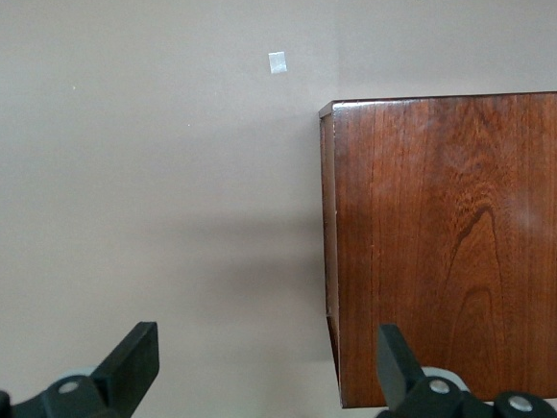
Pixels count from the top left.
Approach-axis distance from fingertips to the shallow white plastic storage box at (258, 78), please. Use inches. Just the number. Not found.
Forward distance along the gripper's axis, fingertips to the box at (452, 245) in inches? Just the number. 9.0
